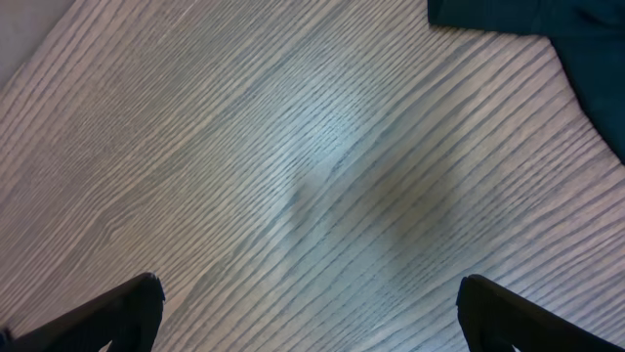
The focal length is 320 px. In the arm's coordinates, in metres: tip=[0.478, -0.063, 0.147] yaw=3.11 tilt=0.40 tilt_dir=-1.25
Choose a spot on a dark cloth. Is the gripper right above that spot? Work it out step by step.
Dark cloth: at (582, 23)
Where the gripper would land: (338, 209)
Gap right in the picture: about 0.160 m
Gap up in the picture: about 0.130 m
Picture right, in the arm's axes = (cos(yaw), sin(yaw)) = (cos(3.11), sin(3.11)) = (-1.000, 0.032)
Picture up, in the arm's axes = (-sin(yaw), cos(yaw)) = (-0.032, -1.000)
Move = gap right * picture right + gap up * picture up = 0.160 * (-1.000, 0.032) + 0.130 * (-0.032, -1.000) = (-0.164, -0.125) m
Goal = tip + move = (0.478, -0.063) + (-0.164, -0.125) = (0.314, -0.188) m
Length of the move = sqrt((-0.164)^2 + (-0.125)^2) = 0.206 m
Lined up (within 0.02 m)? 0.206 >= 0.02, so no
